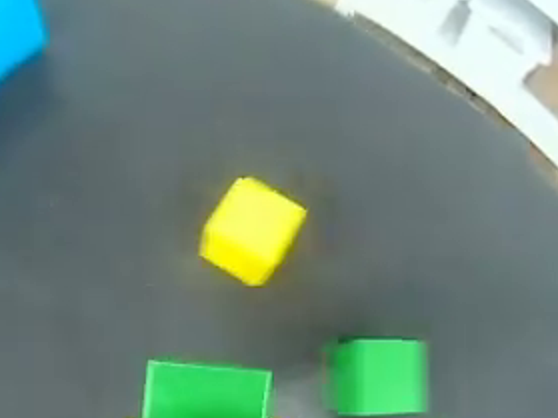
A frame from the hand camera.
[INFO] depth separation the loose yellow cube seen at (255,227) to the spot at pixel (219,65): 8 cm
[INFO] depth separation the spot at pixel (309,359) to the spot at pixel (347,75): 9 cm
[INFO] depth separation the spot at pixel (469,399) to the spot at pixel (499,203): 6 cm
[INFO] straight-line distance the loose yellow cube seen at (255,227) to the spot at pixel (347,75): 14 cm
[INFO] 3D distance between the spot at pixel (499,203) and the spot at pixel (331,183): 11 cm
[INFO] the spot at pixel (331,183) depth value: 22 cm
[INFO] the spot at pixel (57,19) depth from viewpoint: 25 cm
